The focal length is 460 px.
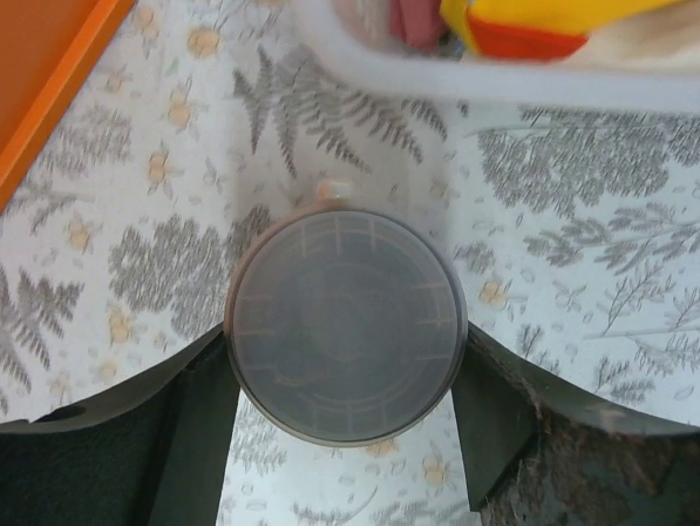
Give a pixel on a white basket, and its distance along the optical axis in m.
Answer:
[368, 63], 0.158 m

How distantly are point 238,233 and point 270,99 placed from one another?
0.079 metres

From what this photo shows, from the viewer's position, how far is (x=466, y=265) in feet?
0.858

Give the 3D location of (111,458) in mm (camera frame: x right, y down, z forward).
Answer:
(-32, 27, 61)

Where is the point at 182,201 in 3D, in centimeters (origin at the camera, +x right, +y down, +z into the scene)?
(-9.7, -3.6, 26.6)

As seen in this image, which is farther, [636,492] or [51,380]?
[51,380]

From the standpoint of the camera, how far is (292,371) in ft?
0.401

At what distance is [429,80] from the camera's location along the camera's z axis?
0.517 ft

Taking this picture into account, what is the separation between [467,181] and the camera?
261 mm

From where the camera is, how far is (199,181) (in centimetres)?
26.5

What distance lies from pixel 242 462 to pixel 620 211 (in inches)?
10.28

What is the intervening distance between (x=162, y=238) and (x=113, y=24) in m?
0.124

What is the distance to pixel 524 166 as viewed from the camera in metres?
0.260

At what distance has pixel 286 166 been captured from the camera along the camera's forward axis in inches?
10.39

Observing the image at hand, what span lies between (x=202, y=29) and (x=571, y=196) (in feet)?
0.763

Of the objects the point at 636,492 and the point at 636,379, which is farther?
the point at 636,379

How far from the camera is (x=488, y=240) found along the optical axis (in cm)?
26.1

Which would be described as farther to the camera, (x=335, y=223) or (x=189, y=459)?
(x=335, y=223)
